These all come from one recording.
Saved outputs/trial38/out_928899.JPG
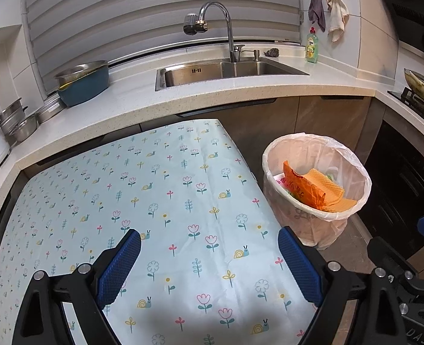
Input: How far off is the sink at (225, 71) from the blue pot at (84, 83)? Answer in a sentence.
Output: Measured in 3D, the distance from the blue pot at (84, 83) to the sink at (225, 71) is 68.5 centimeters.
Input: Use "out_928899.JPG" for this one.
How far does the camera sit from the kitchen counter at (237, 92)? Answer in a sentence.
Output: The picture puts the kitchen counter at (237, 92) at a depth of 46.8 centimeters.
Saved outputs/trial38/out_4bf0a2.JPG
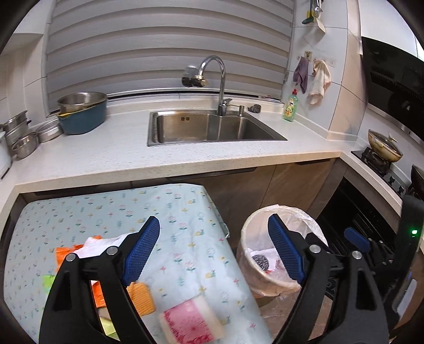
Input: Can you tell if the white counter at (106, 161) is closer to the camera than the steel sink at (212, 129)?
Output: yes
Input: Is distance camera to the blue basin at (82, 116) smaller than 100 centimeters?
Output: yes
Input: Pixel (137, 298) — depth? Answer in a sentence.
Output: The estimated depth of pixel (137, 298) from the camera is 18.7 centimeters.
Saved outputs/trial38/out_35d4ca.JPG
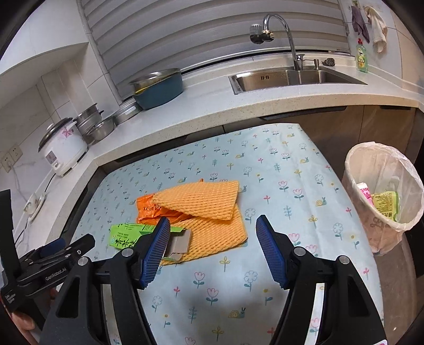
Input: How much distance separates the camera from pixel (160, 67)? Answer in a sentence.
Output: Seen from the camera, pixel (160, 67) lies at a depth of 81.0 centimeters.
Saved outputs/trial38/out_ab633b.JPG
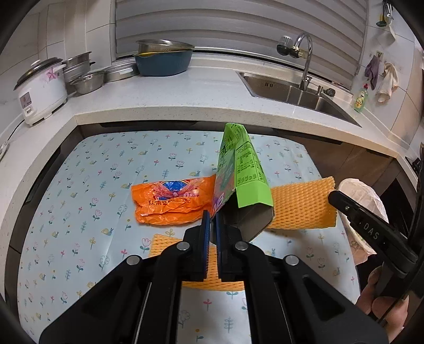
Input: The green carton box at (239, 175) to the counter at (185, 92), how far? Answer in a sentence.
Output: The segment joining the green carton box at (239, 175) and the counter at (185, 92) has a length of 42.6 centimeters.
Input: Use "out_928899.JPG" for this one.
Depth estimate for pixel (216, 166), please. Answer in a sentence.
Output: Pixel (216, 166) lies at roughly 33.4 centimeters from the camera.
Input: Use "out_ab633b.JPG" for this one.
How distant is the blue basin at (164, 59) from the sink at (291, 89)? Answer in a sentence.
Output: As the crow flies, the sink at (291, 89) to the blue basin at (164, 59) is 69.0 centimeters.
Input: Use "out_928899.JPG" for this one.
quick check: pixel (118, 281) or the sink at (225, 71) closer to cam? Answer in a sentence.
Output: Looking at pixel (118, 281) and the sink at (225, 71), the camera sits closer to pixel (118, 281).
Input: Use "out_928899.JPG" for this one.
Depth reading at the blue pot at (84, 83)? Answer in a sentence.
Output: The distance between the lens and the blue pot at (84, 83) is 57.0 centimeters.
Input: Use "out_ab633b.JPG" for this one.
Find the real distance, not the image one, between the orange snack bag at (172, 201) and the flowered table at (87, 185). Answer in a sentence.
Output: Measured in 3D, the distance from the orange snack bag at (172, 201) to the flowered table at (87, 185) is 20.6 centimeters.
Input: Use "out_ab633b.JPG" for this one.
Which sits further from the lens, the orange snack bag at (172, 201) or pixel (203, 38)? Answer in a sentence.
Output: Ranking pixel (203, 38) and the orange snack bag at (172, 201) by depth, the farther comes out as pixel (203, 38).
